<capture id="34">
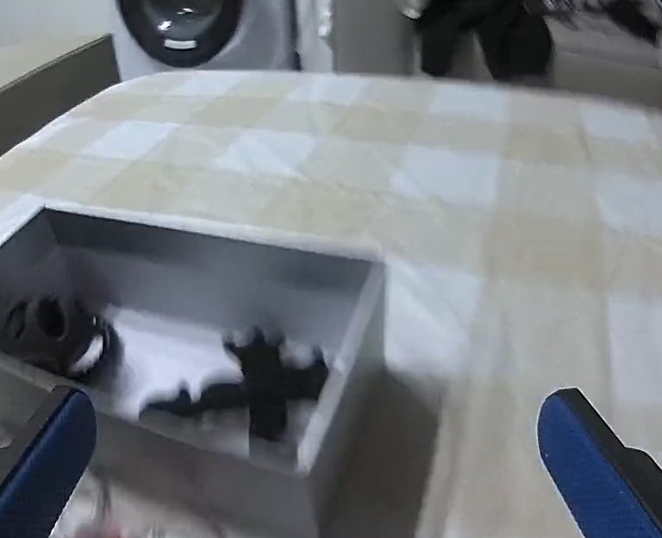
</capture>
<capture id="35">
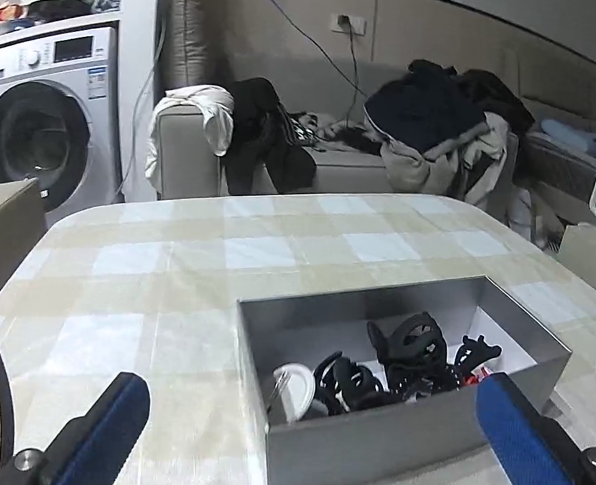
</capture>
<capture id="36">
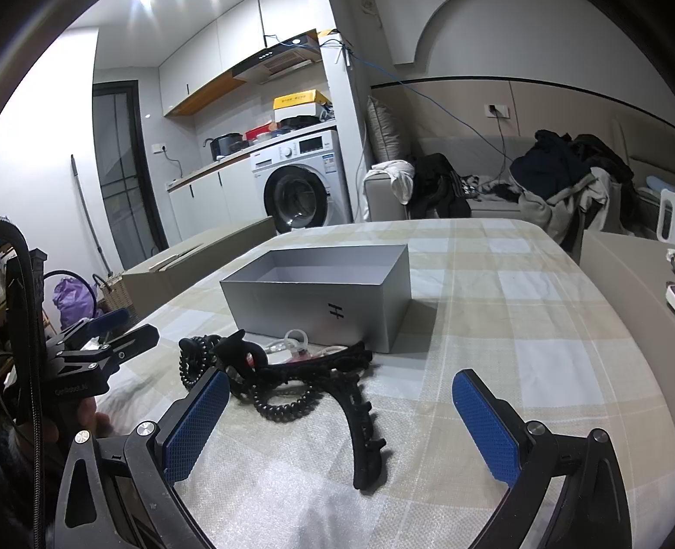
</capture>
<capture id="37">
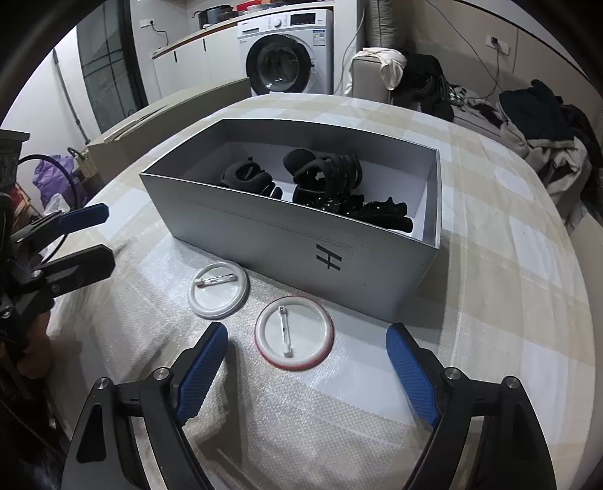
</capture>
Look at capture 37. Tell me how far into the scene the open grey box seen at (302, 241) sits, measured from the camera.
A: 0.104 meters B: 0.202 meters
A: 0.104 meters
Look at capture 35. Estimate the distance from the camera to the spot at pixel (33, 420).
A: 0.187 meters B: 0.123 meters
A: 0.187 meters
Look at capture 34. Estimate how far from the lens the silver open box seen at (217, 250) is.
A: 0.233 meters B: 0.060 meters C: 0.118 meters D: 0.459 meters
A: 0.233 meters
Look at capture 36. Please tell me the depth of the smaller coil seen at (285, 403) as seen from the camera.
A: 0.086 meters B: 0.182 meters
B: 0.182 meters
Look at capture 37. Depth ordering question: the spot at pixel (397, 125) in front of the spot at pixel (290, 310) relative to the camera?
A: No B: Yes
A: No
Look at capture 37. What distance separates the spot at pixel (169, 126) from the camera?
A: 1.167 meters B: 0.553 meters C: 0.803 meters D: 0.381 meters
D: 0.381 meters
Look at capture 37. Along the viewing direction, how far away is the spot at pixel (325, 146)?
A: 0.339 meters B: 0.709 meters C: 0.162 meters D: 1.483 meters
C: 0.162 meters
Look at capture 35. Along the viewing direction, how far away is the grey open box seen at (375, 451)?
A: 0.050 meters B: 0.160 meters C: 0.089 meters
B: 0.160 meters
